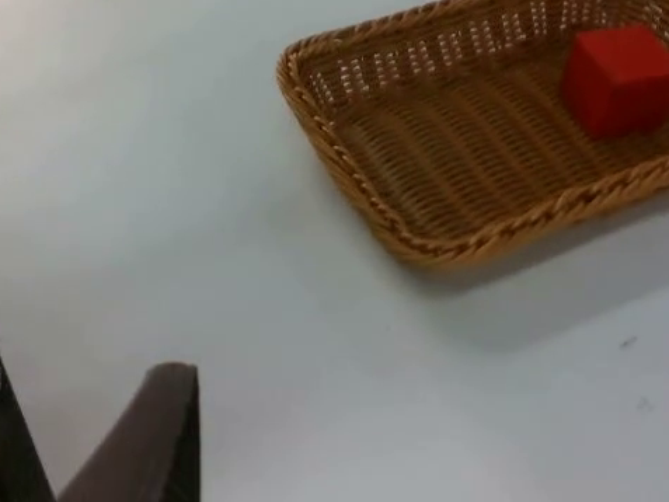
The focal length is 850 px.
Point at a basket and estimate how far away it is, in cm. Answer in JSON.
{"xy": [448, 145], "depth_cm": 57.3}
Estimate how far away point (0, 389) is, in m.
1.380
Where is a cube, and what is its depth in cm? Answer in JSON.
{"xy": [623, 80], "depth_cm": 53.0}
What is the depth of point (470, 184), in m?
0.550
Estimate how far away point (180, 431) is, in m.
0.093
